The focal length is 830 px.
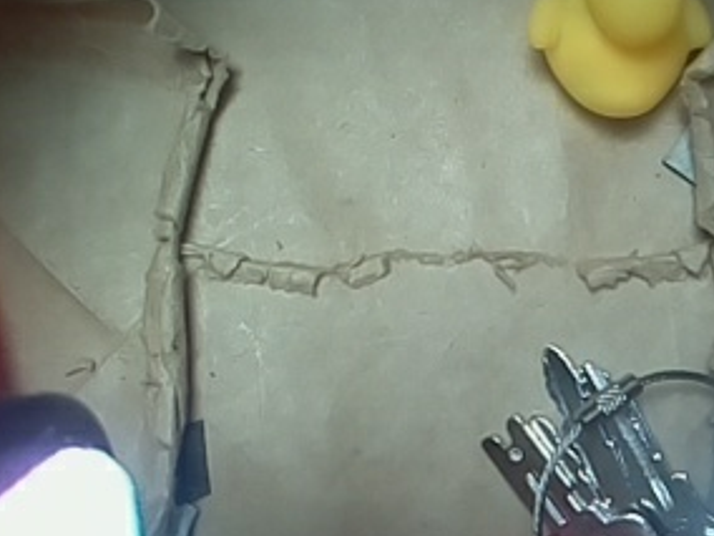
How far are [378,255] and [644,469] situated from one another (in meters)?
0.07

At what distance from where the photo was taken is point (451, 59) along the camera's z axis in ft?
0.58

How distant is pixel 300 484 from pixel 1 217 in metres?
0.08

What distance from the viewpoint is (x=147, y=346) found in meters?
0.17

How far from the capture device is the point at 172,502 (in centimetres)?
16.2

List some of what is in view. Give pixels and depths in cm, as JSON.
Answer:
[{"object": "silver keys", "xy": [612, 464], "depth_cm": 16.3}, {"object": "yellow rubber duck", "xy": [617, 28], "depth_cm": 15.0}]

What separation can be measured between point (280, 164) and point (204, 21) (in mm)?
37

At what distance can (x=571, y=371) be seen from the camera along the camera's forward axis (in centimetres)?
16.6

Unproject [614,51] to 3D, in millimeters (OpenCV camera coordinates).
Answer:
(50, -42, 156)

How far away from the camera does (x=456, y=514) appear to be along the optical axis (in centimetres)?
16.5

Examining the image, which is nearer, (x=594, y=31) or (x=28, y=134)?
(x=594, y=31)

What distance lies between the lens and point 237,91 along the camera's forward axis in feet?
0.58

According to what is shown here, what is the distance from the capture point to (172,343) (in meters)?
0.17

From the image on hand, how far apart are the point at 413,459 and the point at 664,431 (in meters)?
0.05

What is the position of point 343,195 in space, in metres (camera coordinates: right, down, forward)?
(-0.003, -0.015, 0.174)

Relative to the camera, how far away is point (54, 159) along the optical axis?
0.18m
